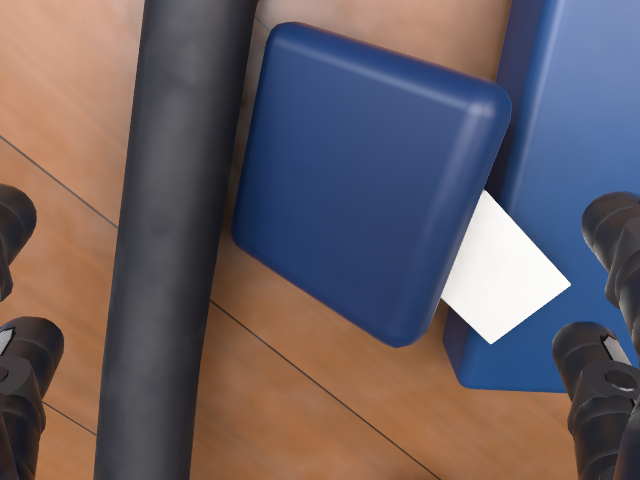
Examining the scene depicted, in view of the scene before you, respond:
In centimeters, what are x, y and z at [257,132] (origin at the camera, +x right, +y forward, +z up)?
(-3.0, 25.4, 5.2)

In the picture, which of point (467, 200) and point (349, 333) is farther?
point (349, 333)

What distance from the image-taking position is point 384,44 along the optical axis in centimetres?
26.8

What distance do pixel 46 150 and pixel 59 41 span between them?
0.191 ft

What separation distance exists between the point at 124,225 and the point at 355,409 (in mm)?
208

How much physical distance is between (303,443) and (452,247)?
229 millimetres

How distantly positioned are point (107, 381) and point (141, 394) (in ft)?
0.067

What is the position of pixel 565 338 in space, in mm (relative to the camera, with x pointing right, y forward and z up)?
(65, 140, -26)

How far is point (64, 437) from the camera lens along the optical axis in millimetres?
372

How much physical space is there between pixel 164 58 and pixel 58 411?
0.861 ft

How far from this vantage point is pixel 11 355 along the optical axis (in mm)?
123

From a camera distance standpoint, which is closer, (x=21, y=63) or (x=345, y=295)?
(x=345, y=295)

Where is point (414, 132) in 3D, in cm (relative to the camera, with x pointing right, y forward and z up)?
(3.6, 20.2, 4.1)

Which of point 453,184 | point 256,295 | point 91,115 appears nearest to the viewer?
point 453,184

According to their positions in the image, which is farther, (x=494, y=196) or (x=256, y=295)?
(x=256, y=295)

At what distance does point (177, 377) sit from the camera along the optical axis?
26.3 centimetres

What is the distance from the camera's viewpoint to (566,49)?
0.223 meters

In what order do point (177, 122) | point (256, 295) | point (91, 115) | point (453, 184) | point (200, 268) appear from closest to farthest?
point (453, 184)
point (177, 122)
point (200, 268)
point (91, 115)
point (256, 295)

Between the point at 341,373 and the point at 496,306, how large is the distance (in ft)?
0.426

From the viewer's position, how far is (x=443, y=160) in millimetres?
197

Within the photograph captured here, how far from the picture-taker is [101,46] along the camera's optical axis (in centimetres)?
26.5

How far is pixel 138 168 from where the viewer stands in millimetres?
239

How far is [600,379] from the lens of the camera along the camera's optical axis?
0.120 meters
